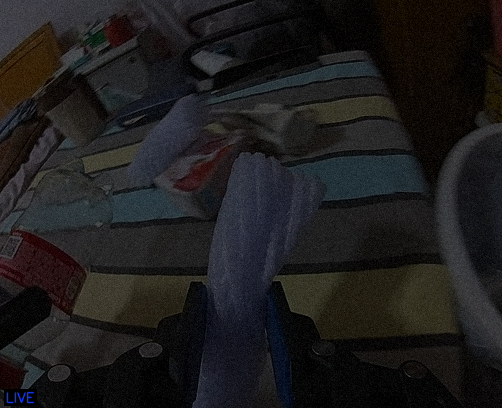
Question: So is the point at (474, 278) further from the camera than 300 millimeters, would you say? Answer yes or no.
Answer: No.

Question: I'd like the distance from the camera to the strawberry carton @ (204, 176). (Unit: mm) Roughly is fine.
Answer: Approx. 233 millimeters.

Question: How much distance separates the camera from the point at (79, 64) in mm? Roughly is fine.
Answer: Approx. 875 millimeters.

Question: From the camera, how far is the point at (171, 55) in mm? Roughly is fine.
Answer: Approx. 1041 millimeters.

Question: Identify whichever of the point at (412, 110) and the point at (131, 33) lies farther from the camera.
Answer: The point at (131, 33).

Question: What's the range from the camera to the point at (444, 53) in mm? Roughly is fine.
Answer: Approx. 526 millimeters.

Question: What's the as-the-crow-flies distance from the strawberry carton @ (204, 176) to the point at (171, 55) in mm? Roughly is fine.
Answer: Approx. 1016 millimeters.

